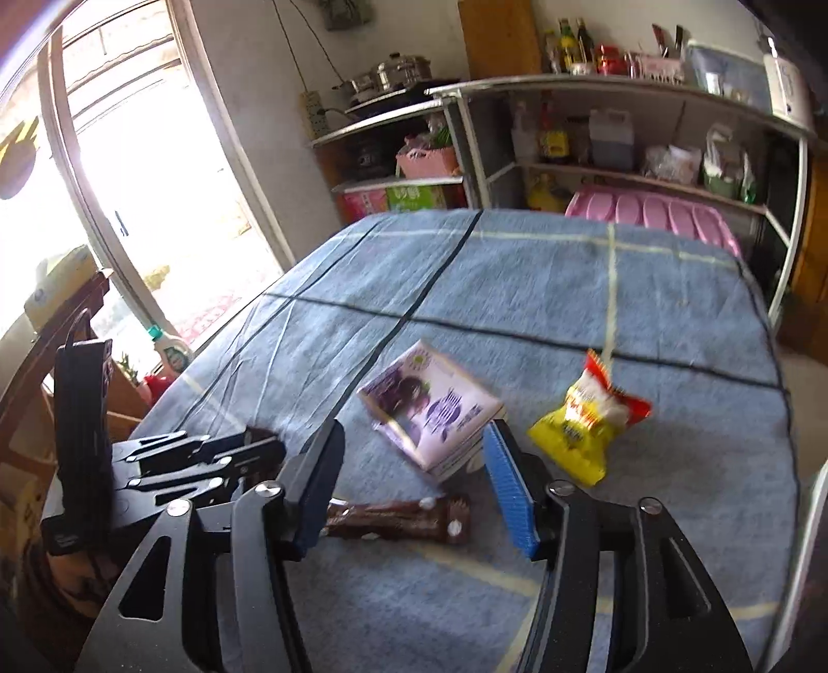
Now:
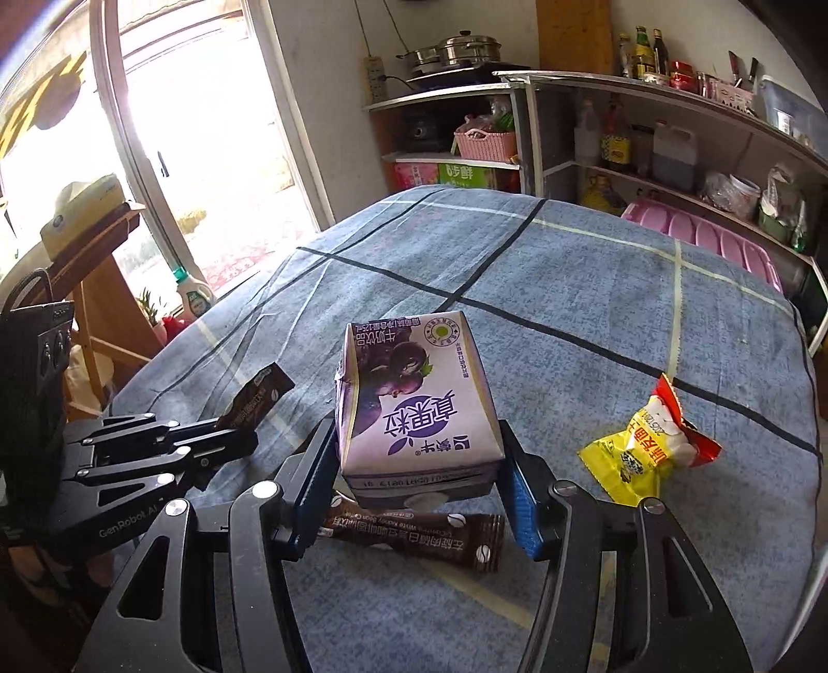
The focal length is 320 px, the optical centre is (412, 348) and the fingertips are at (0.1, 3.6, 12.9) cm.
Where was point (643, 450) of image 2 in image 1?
[578, 418]
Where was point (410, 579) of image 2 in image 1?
[399, 560]
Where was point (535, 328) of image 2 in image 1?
[478, 332]
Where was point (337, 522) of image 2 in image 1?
[330, 521]
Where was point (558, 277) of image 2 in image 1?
[496, 282]
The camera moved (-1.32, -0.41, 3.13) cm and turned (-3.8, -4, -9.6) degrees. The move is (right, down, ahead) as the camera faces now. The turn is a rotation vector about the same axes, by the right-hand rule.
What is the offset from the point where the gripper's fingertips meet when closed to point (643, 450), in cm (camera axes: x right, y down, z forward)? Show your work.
Same point in image 1: (578, 418)
Lens distortion: too large to triangulate
Depth ≈ 10.4 cm
Right of the camera ≈ 9.8 cm
Down from the camera ≈ 4.3 cm
Offset = (right, down, depth) - fingertips = (9.8, 4.3, 10.4) - (0.1, 3.6, 12.9) = (9.7, 0.7, -2.5) cm
Is that point where the fingertips would close? no
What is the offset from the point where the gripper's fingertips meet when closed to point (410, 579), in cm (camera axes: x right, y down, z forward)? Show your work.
Same point in image 1: (399, 560)
Lens distortion: too large to triangulate
Depth ≈ 11.2 cm
Right of the camera ≈ -0.1 cm
Down from the camera ≈ 10.0 cm
Offset = (right, down, depth) - fingertips = (-0.1, 10.0, 11.2) - (0.1, 3.6, 12.9) = (-0.2, 6.4, -1.7) cm
Is that point where the fingertips would close? no
